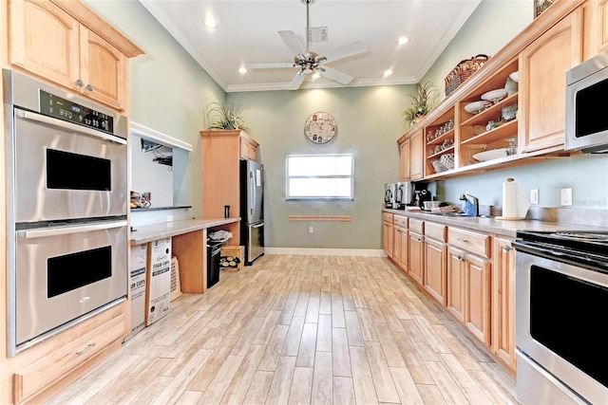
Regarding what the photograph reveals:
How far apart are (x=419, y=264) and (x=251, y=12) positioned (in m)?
3.57

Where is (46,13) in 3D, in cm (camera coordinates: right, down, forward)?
(-139, -102, 148)

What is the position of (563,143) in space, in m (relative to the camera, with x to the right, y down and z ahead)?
(1.51, -0.34, 1.60)

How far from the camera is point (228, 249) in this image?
168 inches

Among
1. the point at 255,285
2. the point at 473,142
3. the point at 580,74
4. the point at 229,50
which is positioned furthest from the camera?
the point at 229,50

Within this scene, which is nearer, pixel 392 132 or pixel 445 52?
pixel 445 52

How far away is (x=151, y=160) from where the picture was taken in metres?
3.30

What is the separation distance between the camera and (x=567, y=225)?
5.98 ft

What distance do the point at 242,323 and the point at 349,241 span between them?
325cm

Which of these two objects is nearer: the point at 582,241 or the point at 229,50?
the point at 582,241

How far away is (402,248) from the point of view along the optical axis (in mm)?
3871

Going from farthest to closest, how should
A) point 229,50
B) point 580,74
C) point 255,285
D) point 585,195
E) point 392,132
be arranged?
point 392,132 > point 229,50 > point 255,285 > point 585,195 > point 580,74

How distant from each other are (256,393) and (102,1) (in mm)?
3351

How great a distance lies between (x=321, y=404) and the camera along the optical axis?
4.76ft

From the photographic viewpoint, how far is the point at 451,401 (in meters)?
1.47

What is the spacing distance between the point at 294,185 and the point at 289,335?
11.6 ft

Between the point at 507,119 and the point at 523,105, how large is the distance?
0.41m

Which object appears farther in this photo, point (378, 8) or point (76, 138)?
point (378, 8)

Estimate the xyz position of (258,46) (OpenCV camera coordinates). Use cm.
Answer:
(-66, -229, 403)

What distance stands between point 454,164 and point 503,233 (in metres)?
1.69

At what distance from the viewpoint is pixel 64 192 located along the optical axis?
60.9 inches

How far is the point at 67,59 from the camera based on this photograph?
5.29ft

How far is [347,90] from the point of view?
5.28 m
